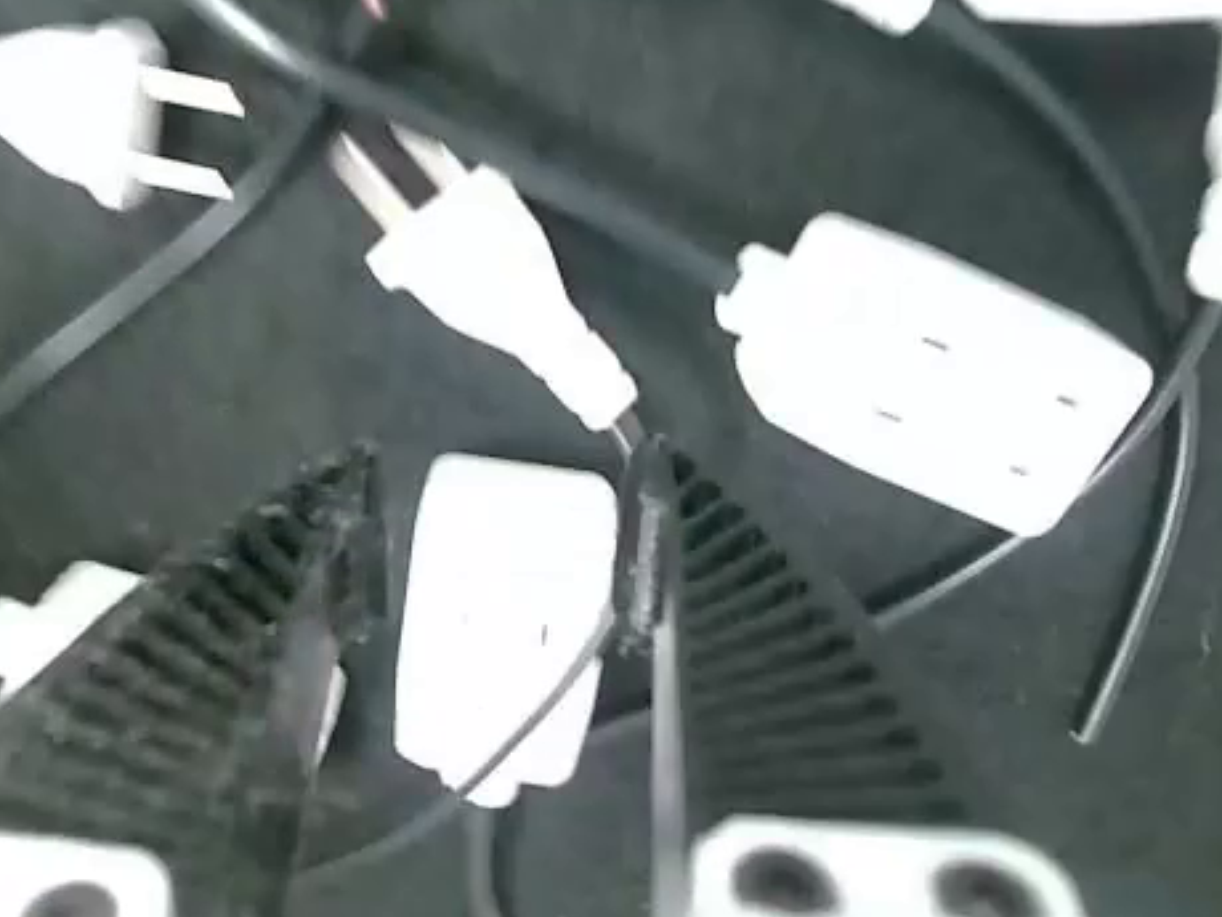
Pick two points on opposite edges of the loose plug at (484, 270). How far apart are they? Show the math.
Physical size ≈ 1.9 cm
Edges: (447, 326), (527, 210)
Size in the image = √((527 − 447)² + (326 − 210)²) = 141 px
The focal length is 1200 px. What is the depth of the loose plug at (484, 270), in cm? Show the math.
Depth = focal length × physical size ÷ size in the image = 1200 × 1.9 ÷ 141 = 16.2 cm
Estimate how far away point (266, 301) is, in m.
0.186
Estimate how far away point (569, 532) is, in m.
0.178
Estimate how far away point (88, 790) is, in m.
0.084
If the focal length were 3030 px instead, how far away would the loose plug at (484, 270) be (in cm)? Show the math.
Depth = focal length × physical size ÷ size in the image = 3030 × 1.9 ÷ 141 = 40.8 cm
